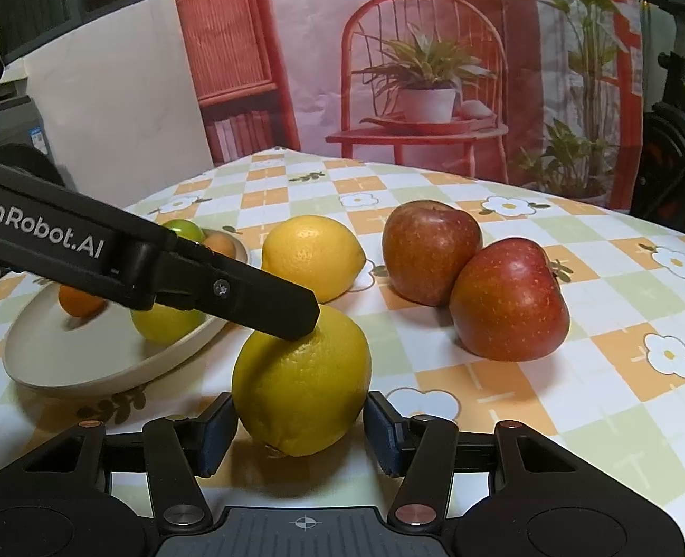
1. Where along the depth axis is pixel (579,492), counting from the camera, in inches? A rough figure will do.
2
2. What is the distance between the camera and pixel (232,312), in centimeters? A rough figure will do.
11
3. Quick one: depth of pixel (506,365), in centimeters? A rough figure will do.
19
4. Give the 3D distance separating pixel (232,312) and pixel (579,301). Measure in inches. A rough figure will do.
9
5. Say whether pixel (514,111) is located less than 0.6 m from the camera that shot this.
no
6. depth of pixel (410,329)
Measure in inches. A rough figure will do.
9
